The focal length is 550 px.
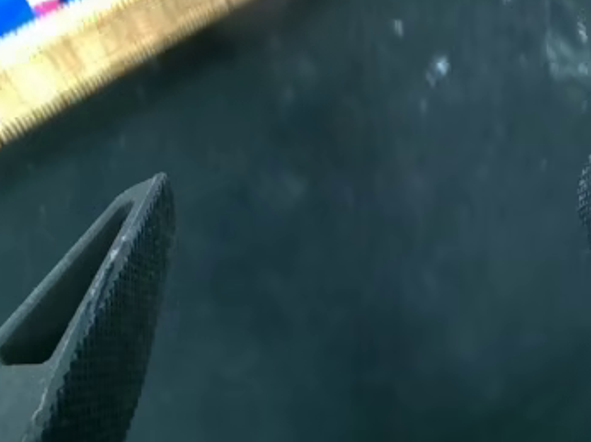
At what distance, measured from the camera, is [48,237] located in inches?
11.66

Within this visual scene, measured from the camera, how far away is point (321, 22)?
323mm

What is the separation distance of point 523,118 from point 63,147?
26.7 centimetres

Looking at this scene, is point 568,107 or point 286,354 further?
point 568,107

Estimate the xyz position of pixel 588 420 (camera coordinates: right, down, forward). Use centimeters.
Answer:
(17.0, 11.6, 30.9)

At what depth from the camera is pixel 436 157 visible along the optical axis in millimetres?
320

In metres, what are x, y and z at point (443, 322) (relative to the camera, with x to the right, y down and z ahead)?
(0.084, 0.057, 0.309)

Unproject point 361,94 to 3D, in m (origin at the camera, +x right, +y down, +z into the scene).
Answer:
(0.040, -0.075, 0.320)

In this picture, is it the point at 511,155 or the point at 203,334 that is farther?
the point at 511,155

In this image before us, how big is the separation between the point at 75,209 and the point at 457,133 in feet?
0.72

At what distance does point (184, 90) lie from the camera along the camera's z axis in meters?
0.31

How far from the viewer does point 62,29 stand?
9.66 inches

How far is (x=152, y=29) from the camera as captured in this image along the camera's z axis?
29.3cm

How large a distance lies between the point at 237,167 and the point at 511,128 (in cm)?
16.7

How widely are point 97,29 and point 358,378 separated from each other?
0.723 ft

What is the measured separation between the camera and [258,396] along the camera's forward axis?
295mm

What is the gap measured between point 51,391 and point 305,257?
0.23 meters

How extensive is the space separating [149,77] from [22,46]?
78 mm

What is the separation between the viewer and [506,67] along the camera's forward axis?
0.33 m

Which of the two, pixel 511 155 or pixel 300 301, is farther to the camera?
pixel 511 155

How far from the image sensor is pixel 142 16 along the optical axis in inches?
10.72
